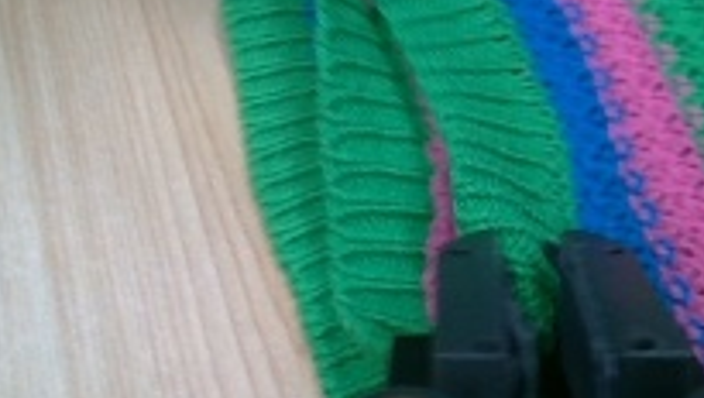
> Distance from camera: which is greater, the green hem at column 379, row 152 or the point at column 492, row 241?
The green hem at column 379, row 152
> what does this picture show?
A close-up of colourful knitwear with green ribbing on a light wood-grain surface, with black gripper fingers at the bottom edge.
> Where along the depth axis is the point at column 698, row 200, counting from the camera?
10.5 cm
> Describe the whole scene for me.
A knitted item with green ribbed edges and blue and pink bands lies on a pale wood-grain surface. Dark gripper fingers come in from the bottom, at one of the green ribbed edges. The view is close up and a bit blurry.
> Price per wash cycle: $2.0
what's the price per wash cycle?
$2.0 per cycle
> Please verify whether the lens is less than 5 cm from the point at column 91, row 389. Yes or no?
No
> I'd like to know which is nearer the camera: the point at column 345, row 135 or the point at column 25, row 18.
The point at column 345, row 135
